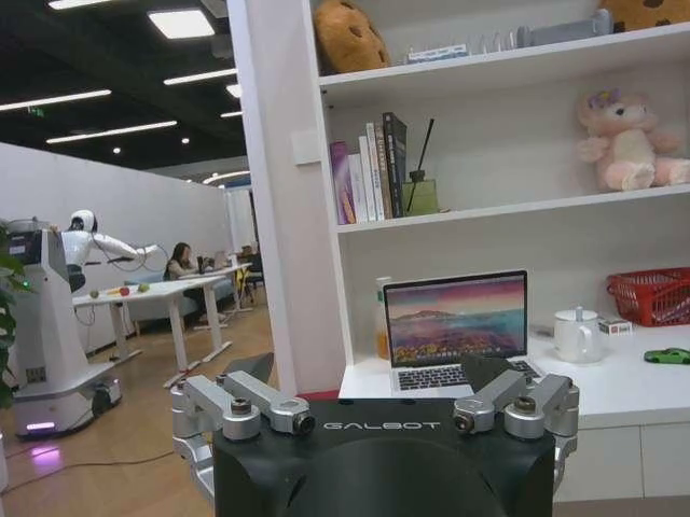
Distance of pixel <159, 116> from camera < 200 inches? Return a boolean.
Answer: false
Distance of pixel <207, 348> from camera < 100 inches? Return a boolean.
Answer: false
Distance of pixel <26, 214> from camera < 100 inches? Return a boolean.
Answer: false
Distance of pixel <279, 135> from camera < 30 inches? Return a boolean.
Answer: false
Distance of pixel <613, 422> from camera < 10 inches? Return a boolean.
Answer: false
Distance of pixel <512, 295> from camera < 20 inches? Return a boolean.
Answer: false
